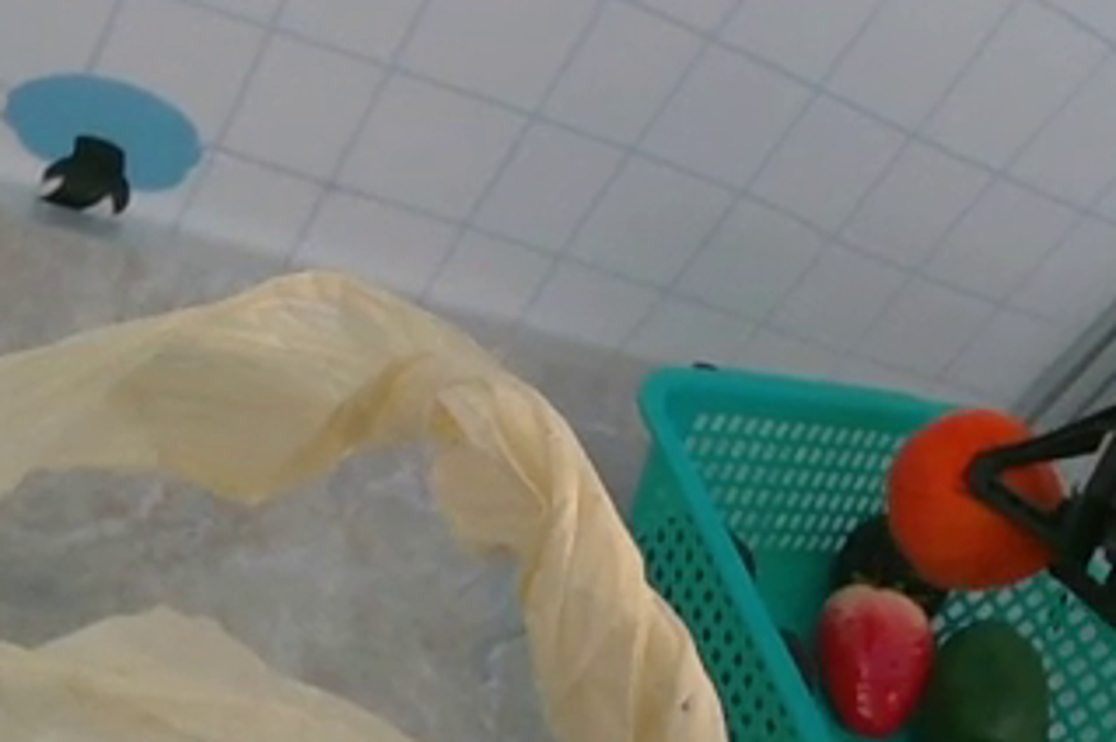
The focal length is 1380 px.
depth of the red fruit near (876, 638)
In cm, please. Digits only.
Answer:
65.6
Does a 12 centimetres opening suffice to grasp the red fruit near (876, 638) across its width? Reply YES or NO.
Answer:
YES
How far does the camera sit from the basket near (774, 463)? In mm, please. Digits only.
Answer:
689
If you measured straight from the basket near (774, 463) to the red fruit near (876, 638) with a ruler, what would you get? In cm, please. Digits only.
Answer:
10.0
